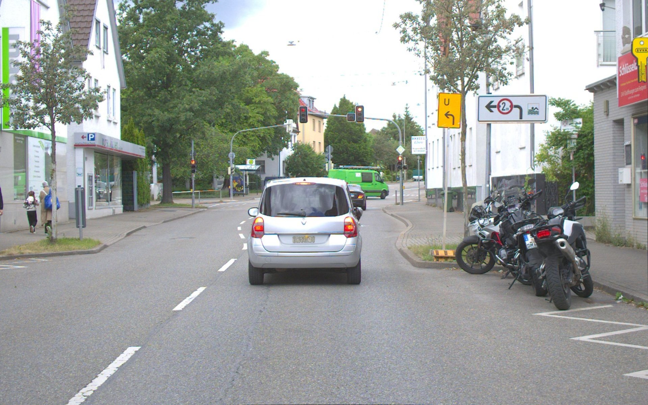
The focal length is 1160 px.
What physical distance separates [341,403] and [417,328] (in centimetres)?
418

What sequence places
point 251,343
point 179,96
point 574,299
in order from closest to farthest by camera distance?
1. point 251,343
2. point 574,299
3. point 179,96

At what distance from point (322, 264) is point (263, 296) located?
3.50ft

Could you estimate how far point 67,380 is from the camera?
8.85 m

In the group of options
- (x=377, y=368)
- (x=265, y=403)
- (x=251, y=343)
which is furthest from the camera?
(x=251, y=343)

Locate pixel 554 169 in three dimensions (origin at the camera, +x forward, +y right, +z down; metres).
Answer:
(32.65, 6.57, -0.81)

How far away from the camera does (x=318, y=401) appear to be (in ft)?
26.7

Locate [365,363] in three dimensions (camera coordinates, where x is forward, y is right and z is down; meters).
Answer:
(9.90, 0.37, 1.41)

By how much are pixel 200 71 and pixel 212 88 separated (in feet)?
11.4

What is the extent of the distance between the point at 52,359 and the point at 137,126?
53.1 metres

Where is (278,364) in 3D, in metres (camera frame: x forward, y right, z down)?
(9.63, -0.36, 1.37)

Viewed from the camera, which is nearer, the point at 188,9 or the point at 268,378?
the point at 268,378

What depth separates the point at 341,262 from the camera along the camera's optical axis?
16.0 m

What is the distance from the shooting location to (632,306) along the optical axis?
14.5m

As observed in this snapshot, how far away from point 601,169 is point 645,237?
841 centimetres

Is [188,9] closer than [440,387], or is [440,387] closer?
[440,387]

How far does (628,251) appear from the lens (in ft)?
74.8

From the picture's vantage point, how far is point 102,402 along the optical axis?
8.01 metres

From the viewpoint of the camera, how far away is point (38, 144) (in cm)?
3818

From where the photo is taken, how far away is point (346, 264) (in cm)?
1610

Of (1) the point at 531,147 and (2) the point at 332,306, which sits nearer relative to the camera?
(2) the point at 332,306

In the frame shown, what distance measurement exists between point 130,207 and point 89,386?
4795cm

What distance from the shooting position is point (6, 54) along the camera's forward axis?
34.6 meters
